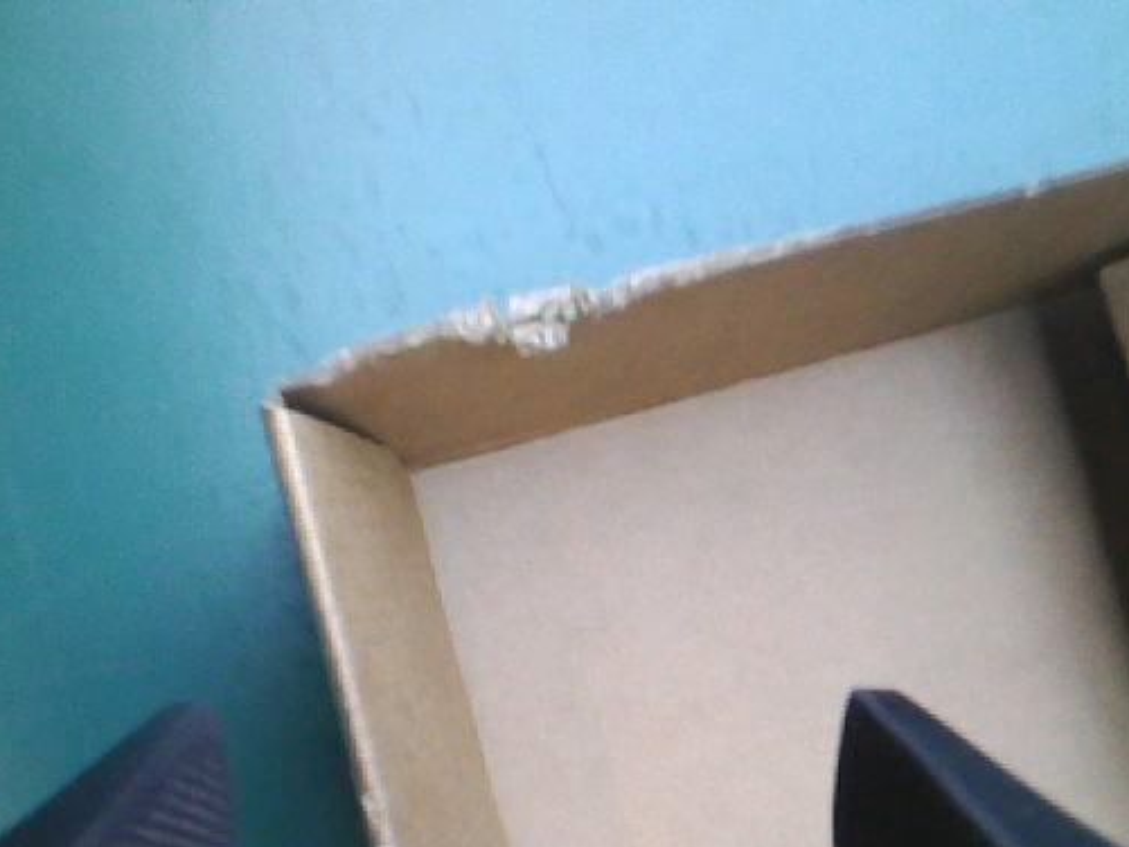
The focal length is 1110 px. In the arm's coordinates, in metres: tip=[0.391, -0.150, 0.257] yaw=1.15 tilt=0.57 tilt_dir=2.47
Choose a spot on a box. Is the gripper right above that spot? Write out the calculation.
Box: pixel (616, 528)
Spot straight below the gripper: (450, 738)
Gap right in the picture ≈ 0.047 m
Gap up in the picture ≈ 0.051 m
Picture right, in the arm's axes = (cos(yaw), sin(yaw)) = (cos(1.15), sin(1.15)) = (0.408, 0.913)
Picture up, in the arm's axes = (-sin(yaw), cos(yaw)) = (-0.913, 0.408)
Move = gap right × picture right + gap up × picture up = 0.047 × (0.408, 0.913) + 0.051 × (-0.913, 0.408) = (-0.027, 0.064) m
Goal = tip + move = (0.391, -0.150) + (-0.027, 0.064) = (0.364, -0.086) m
Length of the move = √((-0.027)² + 0.064²) = 0.069 m
Lined up (within 0.02 m)? 0.069 ≥ 0.02, so no
